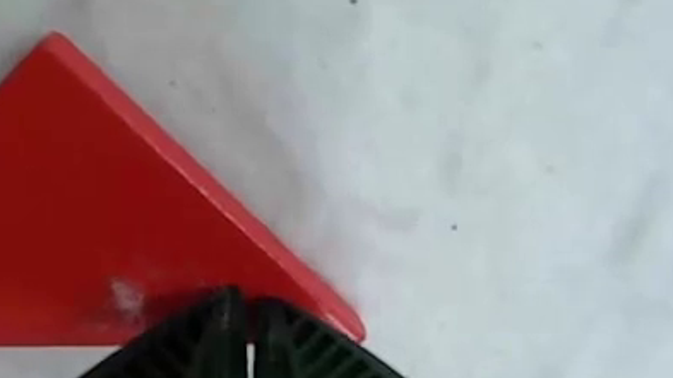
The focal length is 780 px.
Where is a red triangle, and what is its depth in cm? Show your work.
Pixel: (57, 223)
Opposite edges: (63, 38), (63, 344)
Size in pixels = 344 − 38 = 306 px
Real size ≈ 5.0 cm
Depth = focal length × real size / size in pixels = 780 × 5.0 / 306 = 12.7 cm
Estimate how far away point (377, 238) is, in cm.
12.8
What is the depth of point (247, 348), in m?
0.12
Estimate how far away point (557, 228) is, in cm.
12.9
